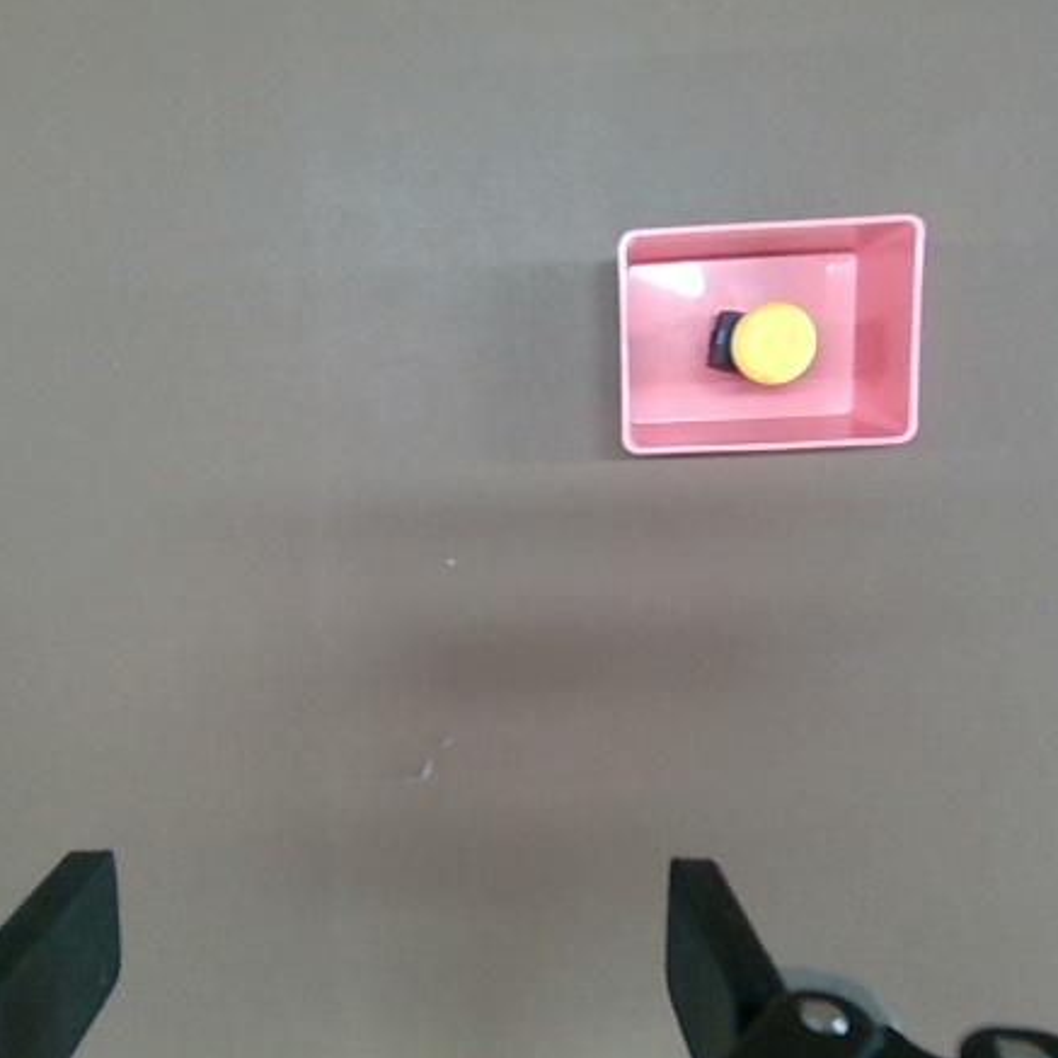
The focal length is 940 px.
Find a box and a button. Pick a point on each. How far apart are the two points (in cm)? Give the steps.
Box: pixel (892, 345), depth ~ 47.6 cm
Button: pixel (775, 345), depth ~ 44.7 cm
Difference in the image plane ~ 6.9 cm
Depth difference = 47.6 - 44.7 = 2.9 cm
Straight-line distance = sqrt(difference in the image plane**2 + depth difference**2) = sqrt(6.9**2 + 2.9**2) = 7.5 cm
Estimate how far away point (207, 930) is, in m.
0.626
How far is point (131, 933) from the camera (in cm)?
63.0
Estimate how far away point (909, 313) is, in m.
0.457
